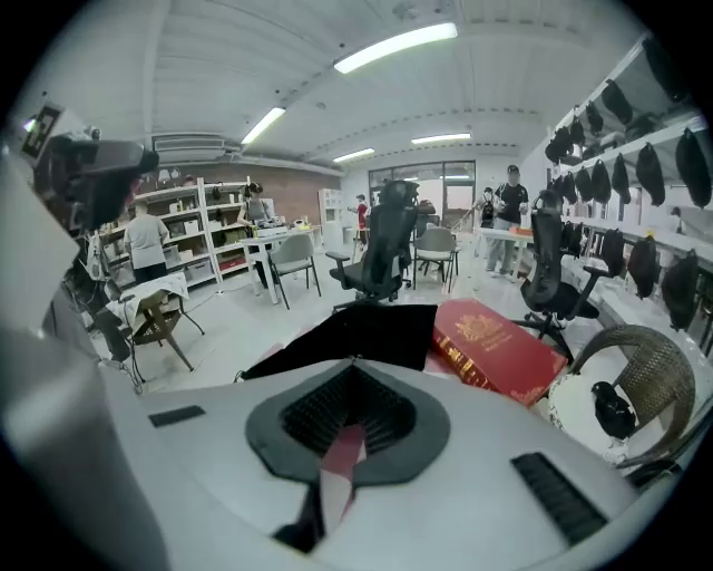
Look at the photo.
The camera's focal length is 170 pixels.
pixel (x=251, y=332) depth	1.44 metres
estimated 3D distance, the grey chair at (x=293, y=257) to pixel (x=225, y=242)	2.46 metres
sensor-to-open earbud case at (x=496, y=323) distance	can't see any open earbud case
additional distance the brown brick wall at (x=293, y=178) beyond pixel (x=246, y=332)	2.90 metres
